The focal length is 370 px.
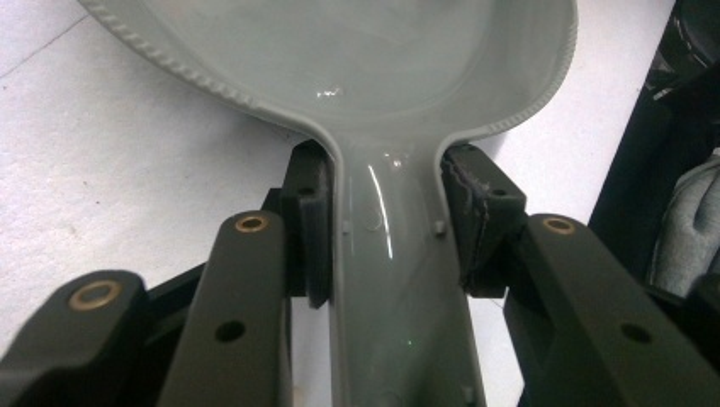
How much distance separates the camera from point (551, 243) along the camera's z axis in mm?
73

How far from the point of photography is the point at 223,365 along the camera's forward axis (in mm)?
49

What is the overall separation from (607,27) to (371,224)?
0.665 ft

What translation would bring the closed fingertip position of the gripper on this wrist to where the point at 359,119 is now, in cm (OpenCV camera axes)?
(-0.5, -2.4, 1.9)

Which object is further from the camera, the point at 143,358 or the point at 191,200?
the point at 191,200

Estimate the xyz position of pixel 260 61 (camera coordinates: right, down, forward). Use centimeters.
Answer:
(-3.4, -4.8, 12.4)

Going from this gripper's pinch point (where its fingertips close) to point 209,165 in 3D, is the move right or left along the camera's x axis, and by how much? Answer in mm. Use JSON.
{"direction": "left", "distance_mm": 53}

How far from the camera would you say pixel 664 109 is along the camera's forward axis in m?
0.358

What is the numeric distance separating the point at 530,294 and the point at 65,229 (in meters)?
0.120

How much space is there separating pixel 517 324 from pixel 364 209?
0.043 m

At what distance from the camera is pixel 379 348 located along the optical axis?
77mm

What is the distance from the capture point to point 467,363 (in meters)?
0.073

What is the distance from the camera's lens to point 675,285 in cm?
23.2

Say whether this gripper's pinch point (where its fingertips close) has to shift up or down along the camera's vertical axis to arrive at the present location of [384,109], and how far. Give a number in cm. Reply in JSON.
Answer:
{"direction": "up", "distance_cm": 3.0}

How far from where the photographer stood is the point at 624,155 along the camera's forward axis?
30.9 centimetres

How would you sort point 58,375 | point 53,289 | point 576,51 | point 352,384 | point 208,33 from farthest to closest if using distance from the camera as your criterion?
point 576,51
point 208,33
point 53,289
point 352,384
point 58,375

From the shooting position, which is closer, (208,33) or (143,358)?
(143,358)

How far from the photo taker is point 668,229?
25.1 cm

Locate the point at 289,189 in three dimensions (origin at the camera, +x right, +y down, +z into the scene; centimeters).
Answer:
(-1.6, -0.3, 8.4)

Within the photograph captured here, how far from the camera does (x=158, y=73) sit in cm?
11.9

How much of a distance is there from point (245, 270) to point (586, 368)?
2.20 inches

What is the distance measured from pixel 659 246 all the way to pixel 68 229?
1.062 feet

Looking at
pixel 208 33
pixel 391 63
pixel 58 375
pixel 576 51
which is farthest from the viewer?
pixel 576 51

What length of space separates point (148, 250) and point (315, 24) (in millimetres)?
97

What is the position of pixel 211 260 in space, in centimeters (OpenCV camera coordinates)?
(-2.7, 1.0, 6.8)

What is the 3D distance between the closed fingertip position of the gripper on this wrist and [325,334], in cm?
5.0

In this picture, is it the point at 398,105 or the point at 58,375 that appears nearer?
the point at 58,375
